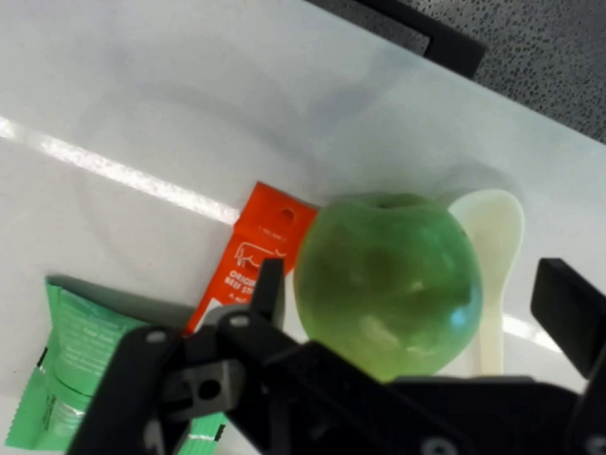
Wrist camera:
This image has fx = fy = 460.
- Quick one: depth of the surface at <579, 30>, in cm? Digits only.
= 93.5
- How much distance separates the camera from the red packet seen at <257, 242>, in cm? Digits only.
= 19.8
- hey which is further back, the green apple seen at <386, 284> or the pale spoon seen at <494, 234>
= pale spoon
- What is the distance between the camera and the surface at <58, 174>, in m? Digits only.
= 0.200
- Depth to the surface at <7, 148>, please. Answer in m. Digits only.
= 0.196
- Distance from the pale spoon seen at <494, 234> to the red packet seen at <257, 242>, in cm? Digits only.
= 10.1
